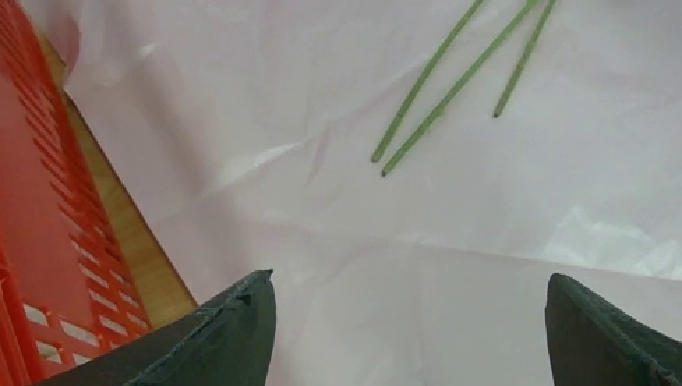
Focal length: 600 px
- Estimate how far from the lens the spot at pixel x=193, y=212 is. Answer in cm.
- roughly 42.8 centimetres
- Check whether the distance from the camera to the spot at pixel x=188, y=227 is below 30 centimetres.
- no
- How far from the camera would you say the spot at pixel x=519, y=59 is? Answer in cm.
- roughly 44.5 centimetres
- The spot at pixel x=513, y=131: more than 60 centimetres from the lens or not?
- no
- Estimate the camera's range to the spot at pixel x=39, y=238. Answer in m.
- roughly 0.263 metres
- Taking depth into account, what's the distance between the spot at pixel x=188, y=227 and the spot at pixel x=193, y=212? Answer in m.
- roughly 0.011 metres
